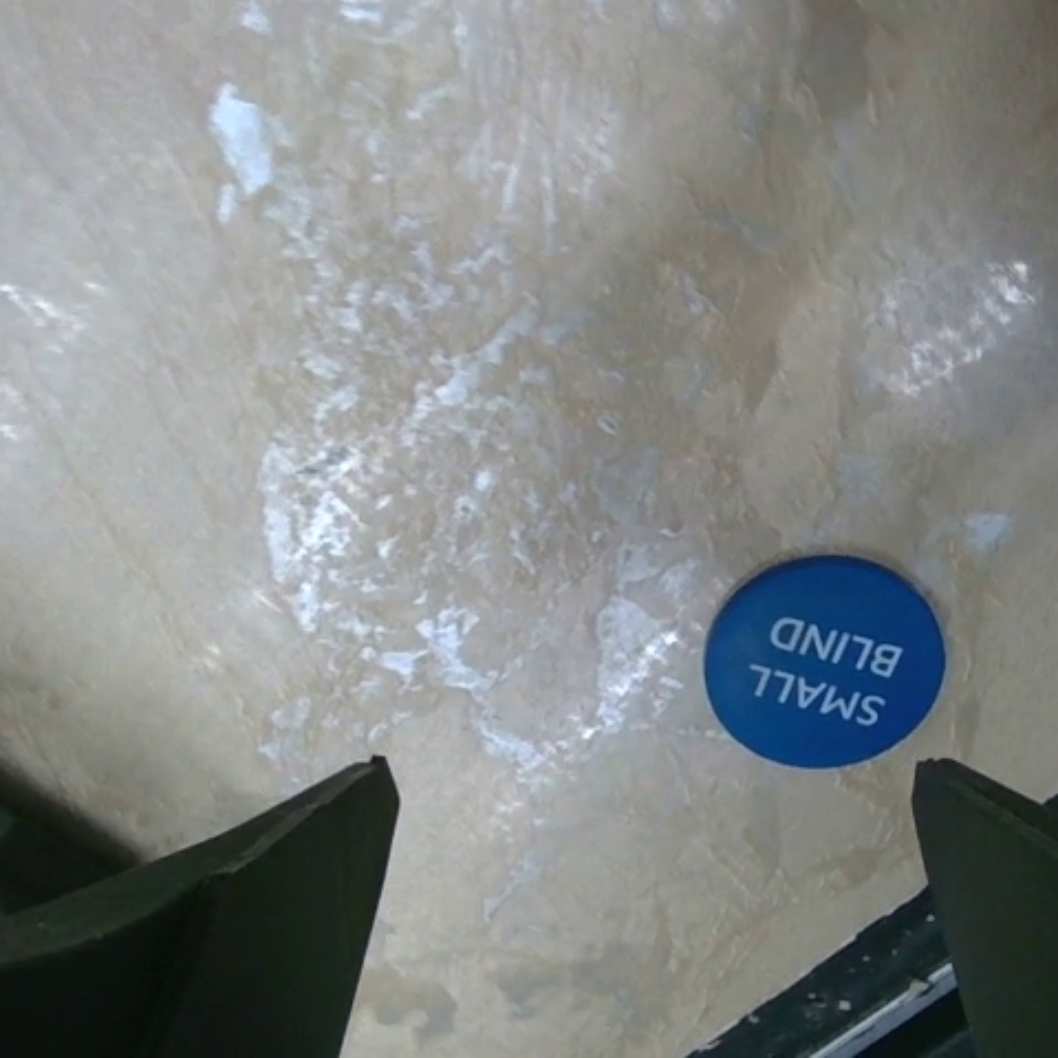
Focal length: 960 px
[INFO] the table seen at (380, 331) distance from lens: 17.1 centimeters
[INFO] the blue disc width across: 4.9 centimeters
